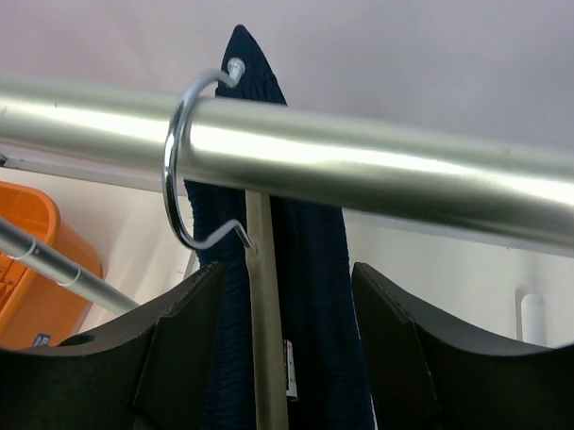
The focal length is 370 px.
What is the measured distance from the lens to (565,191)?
0.221ft

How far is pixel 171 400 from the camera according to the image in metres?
0.086

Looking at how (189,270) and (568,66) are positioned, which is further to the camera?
(189,270)

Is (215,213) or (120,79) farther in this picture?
(120,79)

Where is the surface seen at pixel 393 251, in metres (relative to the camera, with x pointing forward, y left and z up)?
(0.593, -0.171, -0.059)

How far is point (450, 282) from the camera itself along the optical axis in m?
0.559

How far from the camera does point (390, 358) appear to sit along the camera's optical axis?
94mm

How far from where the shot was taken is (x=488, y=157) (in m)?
0.070

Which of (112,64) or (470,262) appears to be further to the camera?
(470,262)

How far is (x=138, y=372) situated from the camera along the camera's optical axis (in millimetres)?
68

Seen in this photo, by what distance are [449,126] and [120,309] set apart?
0.433 meters

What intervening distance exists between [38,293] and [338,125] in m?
0.514

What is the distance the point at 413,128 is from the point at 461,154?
1.1 cm

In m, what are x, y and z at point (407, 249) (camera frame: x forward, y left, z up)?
(0.592, -0.194, -0.056)

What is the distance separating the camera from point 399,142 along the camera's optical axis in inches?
2.89

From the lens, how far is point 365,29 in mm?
345

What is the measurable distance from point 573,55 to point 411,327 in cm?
36.6

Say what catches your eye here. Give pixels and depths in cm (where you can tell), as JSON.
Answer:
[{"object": "rail", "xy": [380, 172], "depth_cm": 7.4}, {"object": "wire hook", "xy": [170, 172]}, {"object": "hanger", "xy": [264, 304]}]
